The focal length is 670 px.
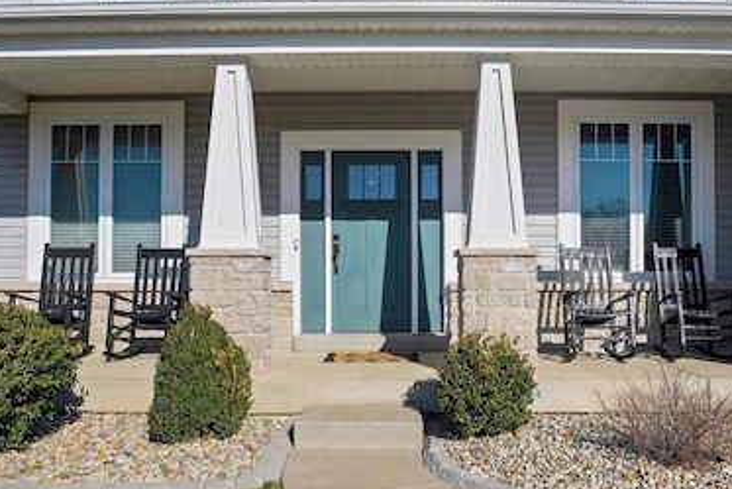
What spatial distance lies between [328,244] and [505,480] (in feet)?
13.6

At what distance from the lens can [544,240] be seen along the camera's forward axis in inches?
278

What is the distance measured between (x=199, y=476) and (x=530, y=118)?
507 centimetres

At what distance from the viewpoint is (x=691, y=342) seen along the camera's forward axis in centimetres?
627

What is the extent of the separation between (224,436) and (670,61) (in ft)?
15.4

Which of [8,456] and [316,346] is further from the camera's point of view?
[316,346]

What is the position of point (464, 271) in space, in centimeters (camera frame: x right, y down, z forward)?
(80, 23, 536)

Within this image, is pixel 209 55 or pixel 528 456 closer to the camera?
pixel 528 456

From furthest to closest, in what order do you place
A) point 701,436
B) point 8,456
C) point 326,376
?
point 326,376, point 8,456, point 701,436

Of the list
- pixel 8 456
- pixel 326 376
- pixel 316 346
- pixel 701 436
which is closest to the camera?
pixel 701 436

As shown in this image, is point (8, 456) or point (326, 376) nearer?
point (8, 456)

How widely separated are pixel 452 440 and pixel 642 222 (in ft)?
12.9

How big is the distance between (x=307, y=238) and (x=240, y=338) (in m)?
2.04

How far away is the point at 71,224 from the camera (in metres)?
7.44

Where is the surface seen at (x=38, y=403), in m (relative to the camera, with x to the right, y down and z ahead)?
(-2.11, 1.03, 4.35)

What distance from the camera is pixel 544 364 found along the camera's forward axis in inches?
229

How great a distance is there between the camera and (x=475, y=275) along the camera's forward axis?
17.5 ft

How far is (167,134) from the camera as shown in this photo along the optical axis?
737cm

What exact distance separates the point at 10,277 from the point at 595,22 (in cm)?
639

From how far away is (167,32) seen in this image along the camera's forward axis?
567 centimetres

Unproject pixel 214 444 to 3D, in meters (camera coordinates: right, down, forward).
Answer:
(-0.99, 1.32, 4.36)

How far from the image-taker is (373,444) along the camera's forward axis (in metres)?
4.26

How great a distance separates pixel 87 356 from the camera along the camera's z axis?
6762mm
